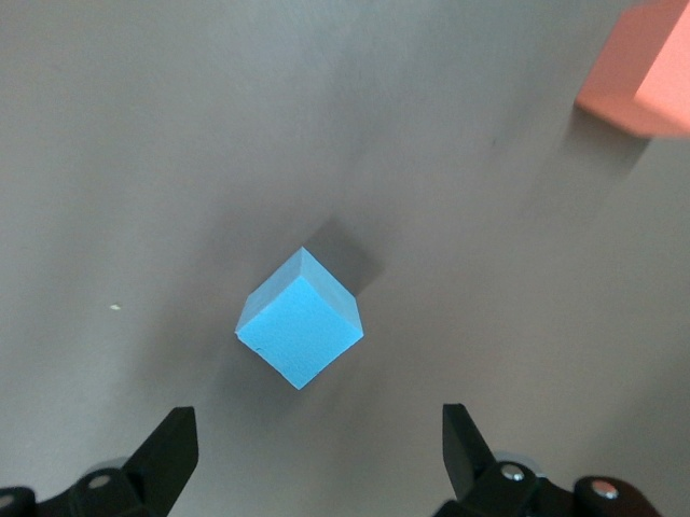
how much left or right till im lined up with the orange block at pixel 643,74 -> 181mm to the right
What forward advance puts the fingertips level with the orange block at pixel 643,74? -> 91mm
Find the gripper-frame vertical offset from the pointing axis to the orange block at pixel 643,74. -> 157mm up
